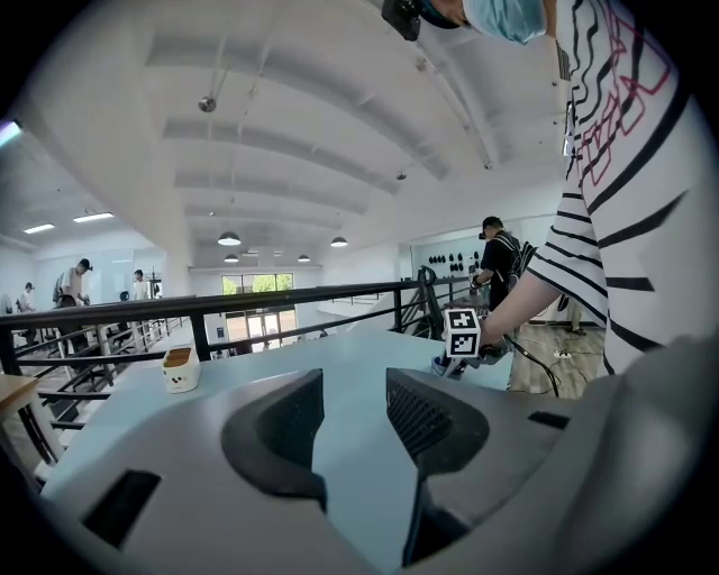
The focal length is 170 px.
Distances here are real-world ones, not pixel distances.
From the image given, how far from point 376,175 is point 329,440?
4959 millimetres

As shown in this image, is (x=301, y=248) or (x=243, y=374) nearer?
(x=243, y=374)

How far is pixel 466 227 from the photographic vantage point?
142.51 inches

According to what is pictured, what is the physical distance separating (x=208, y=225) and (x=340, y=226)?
4837 millimetres

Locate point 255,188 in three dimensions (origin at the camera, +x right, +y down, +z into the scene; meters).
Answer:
(-2.557, -2.474, 3.507)

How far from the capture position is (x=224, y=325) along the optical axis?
226.98 inches

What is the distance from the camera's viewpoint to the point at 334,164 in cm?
327.4

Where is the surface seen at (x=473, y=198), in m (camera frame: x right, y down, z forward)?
(2.772, -2.142, 3.350)

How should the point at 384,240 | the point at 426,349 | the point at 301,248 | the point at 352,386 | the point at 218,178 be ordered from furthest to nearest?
1. the point at 301,248
2. the point at 384,240
3. the point at 218,178
4. the point at 426,349
5. the point at 352,386

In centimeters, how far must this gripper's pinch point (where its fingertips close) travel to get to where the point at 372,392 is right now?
37.6

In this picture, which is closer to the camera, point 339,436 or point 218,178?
point 339,436

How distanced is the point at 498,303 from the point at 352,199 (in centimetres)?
512.9

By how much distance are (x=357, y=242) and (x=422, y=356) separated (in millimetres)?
6087

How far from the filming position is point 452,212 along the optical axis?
3.823m

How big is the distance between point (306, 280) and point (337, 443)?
6.537m

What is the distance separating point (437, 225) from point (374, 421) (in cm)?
480.8

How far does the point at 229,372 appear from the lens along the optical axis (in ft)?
1.556

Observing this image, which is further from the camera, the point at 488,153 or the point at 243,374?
the point at 488,153

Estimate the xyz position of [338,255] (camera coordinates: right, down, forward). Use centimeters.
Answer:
(-79.3, -128.7, 680.3)

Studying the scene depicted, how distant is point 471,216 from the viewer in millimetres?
3493

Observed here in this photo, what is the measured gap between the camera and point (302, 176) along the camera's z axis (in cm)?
367.8

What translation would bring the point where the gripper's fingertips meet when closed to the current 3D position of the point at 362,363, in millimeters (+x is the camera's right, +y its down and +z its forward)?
(7, 222, 470)

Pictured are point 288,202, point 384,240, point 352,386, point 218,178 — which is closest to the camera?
point 352,386

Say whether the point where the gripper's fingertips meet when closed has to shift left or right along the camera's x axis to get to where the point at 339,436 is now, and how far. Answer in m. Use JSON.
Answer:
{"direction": "left", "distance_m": 0.044}

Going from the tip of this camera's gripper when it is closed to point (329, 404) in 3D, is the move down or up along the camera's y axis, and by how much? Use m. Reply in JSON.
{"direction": "down", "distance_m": 0.234}

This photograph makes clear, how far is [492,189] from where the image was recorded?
297.5 cm

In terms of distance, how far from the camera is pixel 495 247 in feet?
3.875
